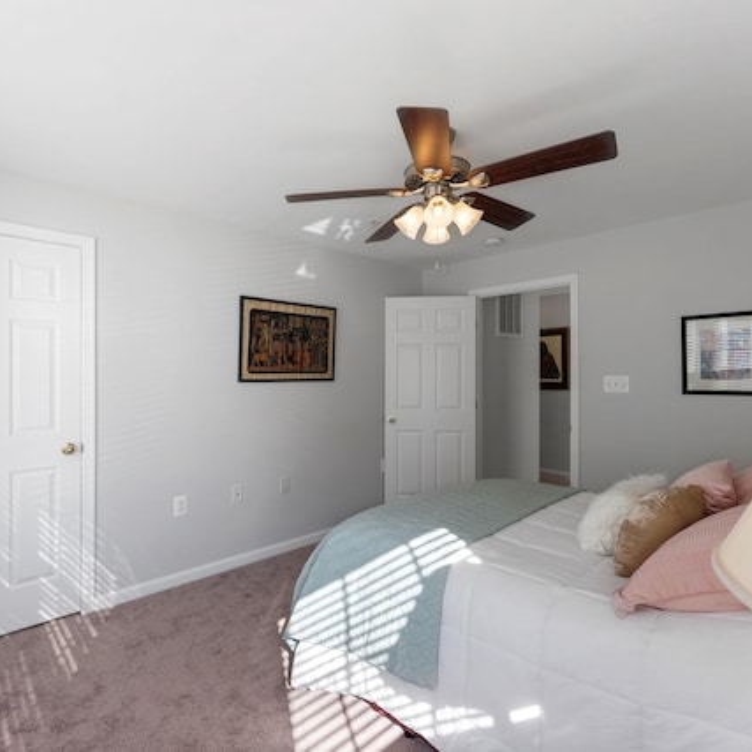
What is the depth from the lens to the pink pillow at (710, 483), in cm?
184.4
